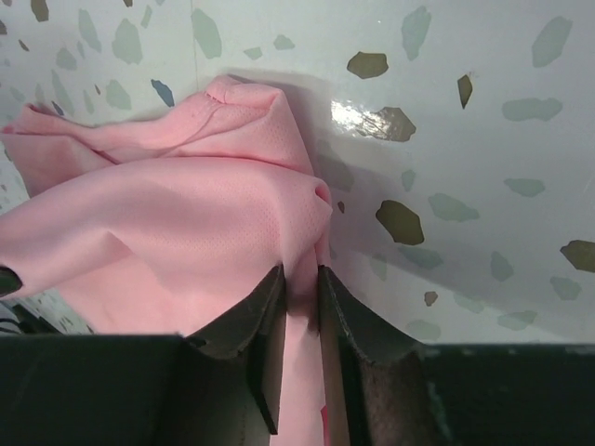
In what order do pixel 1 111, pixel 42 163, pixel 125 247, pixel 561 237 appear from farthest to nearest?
pixel 1 111, pixel 42 163, pixel 125 247, pixel 561 237

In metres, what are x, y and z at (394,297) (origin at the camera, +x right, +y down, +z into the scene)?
(0.039, 0.030, 0.161)

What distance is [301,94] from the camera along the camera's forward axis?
0.136 metres

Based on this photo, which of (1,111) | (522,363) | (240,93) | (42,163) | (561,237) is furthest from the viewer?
(1,111)

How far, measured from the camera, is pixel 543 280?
123 mm

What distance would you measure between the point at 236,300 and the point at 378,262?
0.071m

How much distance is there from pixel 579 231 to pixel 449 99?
2.21 inches

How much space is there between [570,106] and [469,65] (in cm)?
2.8

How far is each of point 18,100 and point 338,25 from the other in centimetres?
25.5

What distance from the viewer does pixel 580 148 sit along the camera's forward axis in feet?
0.325

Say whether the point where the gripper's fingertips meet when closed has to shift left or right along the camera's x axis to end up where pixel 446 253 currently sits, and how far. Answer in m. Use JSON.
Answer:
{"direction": "right", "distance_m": 0.055}

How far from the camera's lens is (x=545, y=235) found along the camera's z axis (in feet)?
0.378

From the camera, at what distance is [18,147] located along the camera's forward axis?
23.7 centimetres

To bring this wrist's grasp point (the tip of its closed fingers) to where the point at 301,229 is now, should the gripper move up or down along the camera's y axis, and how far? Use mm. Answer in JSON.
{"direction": "up", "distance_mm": 18}

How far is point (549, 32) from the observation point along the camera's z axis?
3.57 inches

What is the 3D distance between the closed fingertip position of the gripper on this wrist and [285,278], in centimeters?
1.4

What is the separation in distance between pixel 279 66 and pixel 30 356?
0.413 feet

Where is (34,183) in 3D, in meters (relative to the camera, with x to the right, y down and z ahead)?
(-0.185, -0.031, 0.247)

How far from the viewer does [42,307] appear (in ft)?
1.720

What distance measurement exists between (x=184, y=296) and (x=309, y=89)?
12.5 centimetres

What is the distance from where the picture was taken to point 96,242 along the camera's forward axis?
181 millimetres

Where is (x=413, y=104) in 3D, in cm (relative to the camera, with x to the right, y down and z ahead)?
(3.5, -4.0, 11.7)

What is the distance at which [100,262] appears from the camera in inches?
7.69

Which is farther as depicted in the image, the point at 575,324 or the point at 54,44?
the point at 54,44

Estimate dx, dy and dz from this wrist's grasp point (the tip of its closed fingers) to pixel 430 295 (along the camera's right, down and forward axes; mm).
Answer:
(53, 10, 1)

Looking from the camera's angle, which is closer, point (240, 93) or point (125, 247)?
point (240, 93)

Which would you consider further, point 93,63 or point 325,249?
point 93,63
